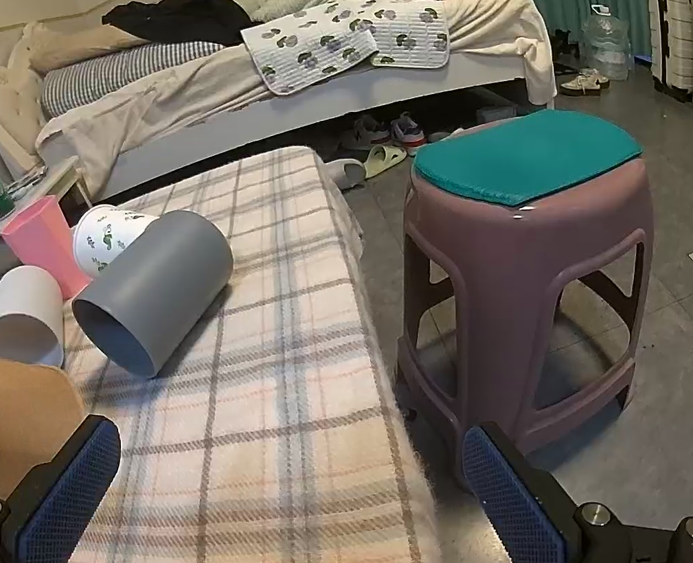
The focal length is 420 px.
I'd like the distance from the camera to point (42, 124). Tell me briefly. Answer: Roughly 131.7cm.
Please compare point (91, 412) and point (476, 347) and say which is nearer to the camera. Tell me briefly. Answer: Should be point (91, 412).
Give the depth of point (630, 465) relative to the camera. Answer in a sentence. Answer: That's 56.5cm.
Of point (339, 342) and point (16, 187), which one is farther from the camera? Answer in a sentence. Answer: It would be point (16, 187).
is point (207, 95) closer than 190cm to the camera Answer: yes
